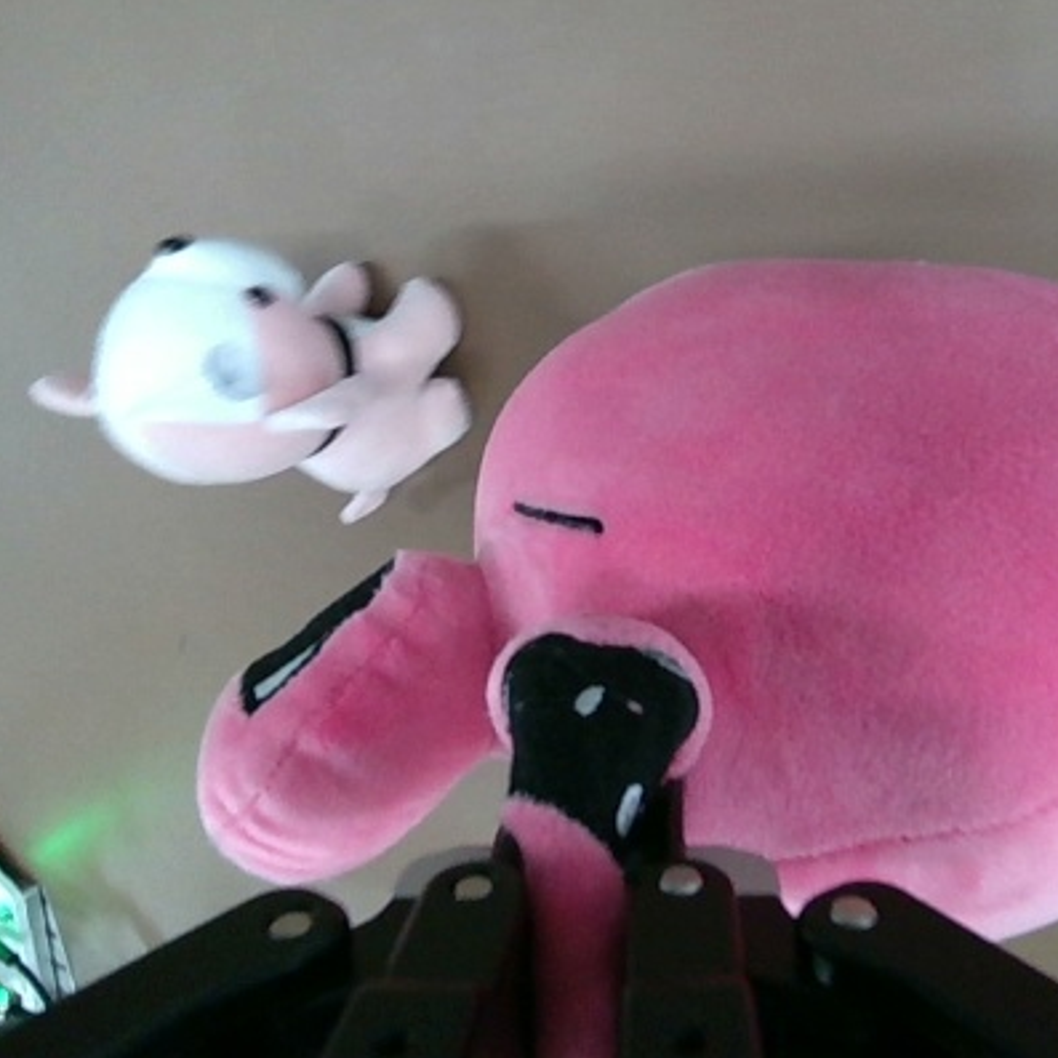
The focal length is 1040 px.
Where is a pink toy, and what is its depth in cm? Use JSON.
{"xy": [233, 379], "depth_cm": 43.6}
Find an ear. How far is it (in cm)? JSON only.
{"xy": [62, 393], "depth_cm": 48.2}
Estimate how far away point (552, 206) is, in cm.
51.7
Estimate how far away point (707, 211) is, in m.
0.484
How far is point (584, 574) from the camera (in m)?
0.173
